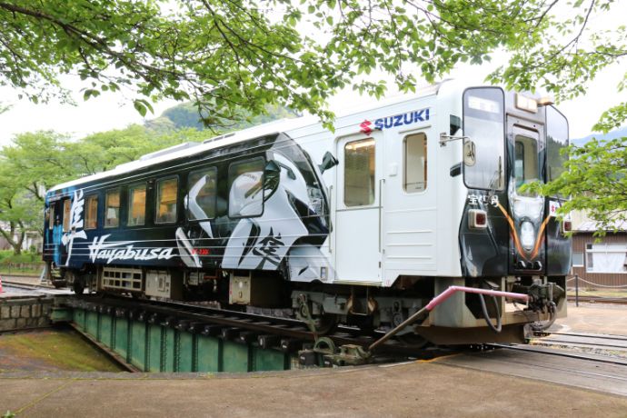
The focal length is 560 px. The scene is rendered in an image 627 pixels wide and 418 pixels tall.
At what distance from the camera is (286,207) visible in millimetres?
8086

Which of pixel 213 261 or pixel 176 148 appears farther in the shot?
pixel 176 148

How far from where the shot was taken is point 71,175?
3194 cm

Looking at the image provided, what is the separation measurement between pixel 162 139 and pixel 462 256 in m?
26.9

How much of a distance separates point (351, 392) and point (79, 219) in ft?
37.7

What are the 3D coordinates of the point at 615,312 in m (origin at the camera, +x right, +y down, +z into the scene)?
(6.94, 2.37, 12.91)

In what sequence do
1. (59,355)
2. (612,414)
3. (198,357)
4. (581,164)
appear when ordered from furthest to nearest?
(59,355) > (198,357) > (581,164) > (612,414)

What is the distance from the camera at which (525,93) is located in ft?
23.7

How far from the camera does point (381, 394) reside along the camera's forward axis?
4.81 m

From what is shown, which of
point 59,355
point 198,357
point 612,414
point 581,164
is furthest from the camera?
point 59,355

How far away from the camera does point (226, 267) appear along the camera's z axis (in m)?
9.04

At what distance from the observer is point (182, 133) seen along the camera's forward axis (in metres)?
29.5

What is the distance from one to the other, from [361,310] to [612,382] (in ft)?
9.60

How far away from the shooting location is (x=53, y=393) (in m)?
4.86

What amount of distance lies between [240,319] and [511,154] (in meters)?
5.96

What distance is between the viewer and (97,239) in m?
13.4

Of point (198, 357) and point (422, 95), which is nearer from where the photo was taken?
point (422, 95)

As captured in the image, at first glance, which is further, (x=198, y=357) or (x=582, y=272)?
(x=582, y=272)

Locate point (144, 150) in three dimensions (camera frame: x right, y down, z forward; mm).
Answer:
(-8946, -3111, 29828)

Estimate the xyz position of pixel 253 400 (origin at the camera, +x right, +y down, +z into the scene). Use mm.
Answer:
(-498, 1577, 4633)

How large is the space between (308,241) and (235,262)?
170 cm

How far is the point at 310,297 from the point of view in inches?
312

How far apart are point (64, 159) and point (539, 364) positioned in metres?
30.9
